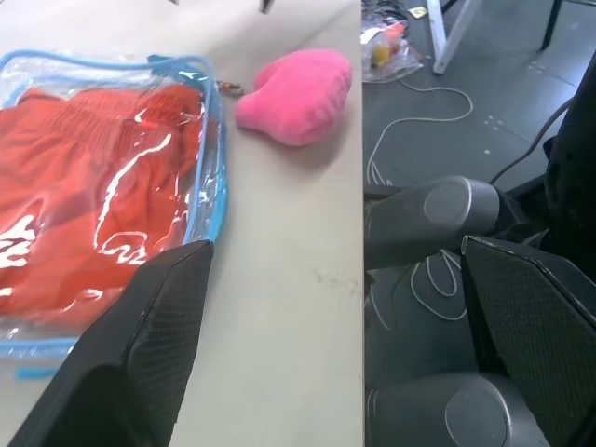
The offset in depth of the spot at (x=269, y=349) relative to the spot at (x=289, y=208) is -0.05 meters.
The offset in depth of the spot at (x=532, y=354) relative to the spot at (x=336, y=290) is -0.19 meters.
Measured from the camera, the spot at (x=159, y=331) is 0.06 meters away.
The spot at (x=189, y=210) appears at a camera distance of 0.25 meters.
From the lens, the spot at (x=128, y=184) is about 0.25 meters away.
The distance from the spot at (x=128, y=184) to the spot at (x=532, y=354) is 0.25 meters.
